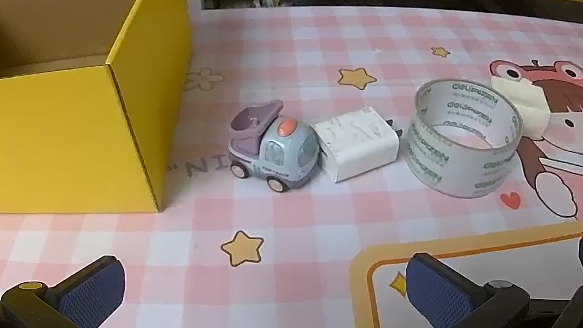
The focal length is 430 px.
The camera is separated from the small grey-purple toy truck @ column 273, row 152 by 28 cm.
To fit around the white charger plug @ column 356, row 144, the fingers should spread 5 cm.
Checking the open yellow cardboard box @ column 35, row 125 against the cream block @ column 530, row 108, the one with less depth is the open yellow cardboard box.
